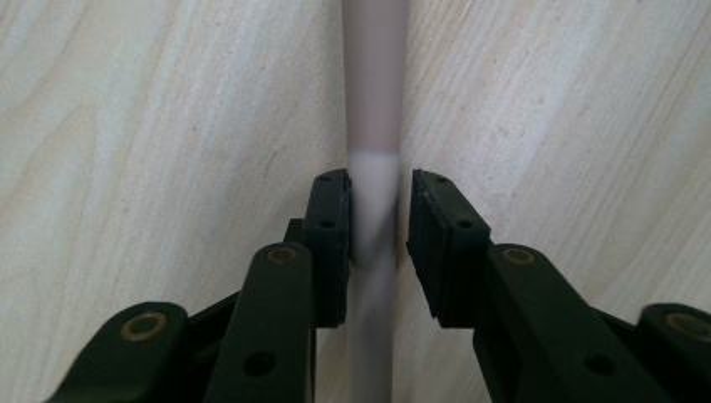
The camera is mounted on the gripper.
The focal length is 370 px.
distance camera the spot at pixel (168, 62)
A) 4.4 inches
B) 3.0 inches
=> A
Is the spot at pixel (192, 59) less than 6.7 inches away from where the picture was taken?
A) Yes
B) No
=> A
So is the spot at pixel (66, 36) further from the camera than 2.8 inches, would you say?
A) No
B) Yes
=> B
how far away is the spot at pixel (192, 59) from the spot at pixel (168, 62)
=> 0.3 inches.
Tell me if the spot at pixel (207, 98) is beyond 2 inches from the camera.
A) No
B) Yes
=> B
